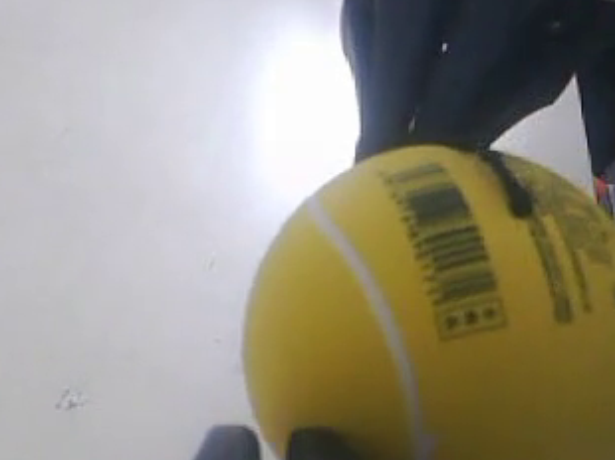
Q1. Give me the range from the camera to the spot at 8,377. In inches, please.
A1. 14.5 in from the camera.

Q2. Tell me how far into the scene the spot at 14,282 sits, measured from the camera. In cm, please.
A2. Roughly 42.0 cm.

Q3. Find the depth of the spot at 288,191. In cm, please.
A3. 51.6 cm, roughly.

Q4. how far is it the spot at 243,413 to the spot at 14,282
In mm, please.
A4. Around 123 mm.

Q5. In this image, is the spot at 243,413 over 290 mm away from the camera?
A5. yep

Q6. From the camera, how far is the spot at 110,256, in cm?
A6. Estimated at 44.4 cm.

